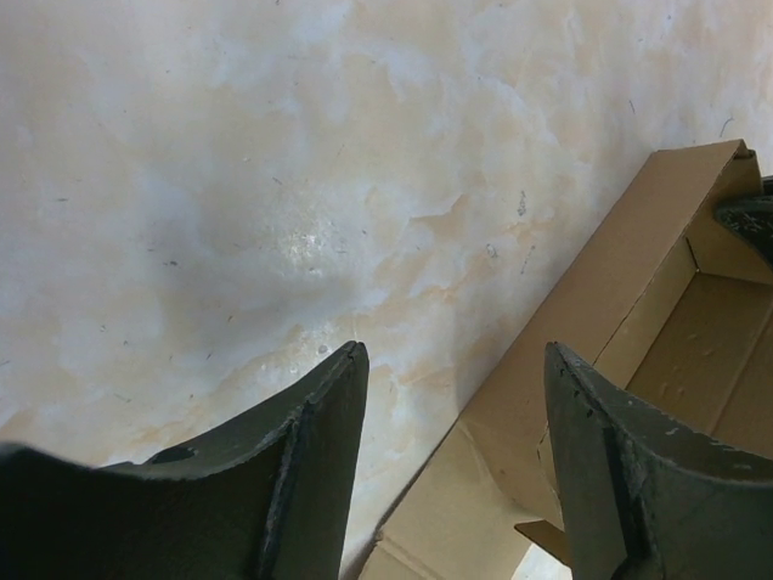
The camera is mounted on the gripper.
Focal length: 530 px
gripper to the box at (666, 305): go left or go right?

Right

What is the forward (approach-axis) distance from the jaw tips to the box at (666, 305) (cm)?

11.0 cm

